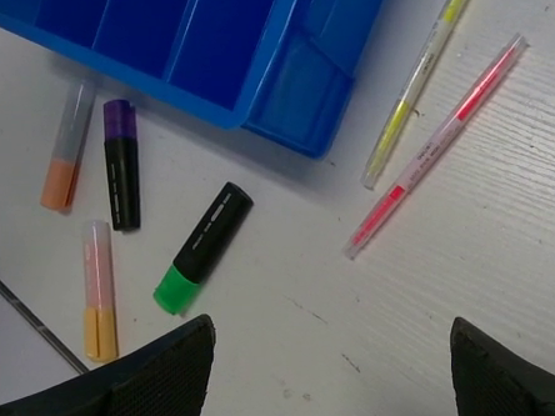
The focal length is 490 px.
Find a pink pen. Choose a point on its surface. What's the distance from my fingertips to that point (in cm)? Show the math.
Where the fingertips would meet: pixel (330, 328), depth ≈ 14.9 cm
Pink pen: pixel (439, 141), depth ≈ 27.1 cm
Forward = object depth − fingertip depth = 27.1 − 14.9 = 12.2 cm
Right of the fingertips ≈ 5.5 cm
Down from the fingertips ≈ -9.0 cm
Distance = √(forward² + right² + down²) = √(12.2² + 5.5² + (-9.0)²) = 16.1 cm
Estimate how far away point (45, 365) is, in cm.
44.8
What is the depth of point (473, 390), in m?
0.120
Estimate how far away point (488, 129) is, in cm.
26.5
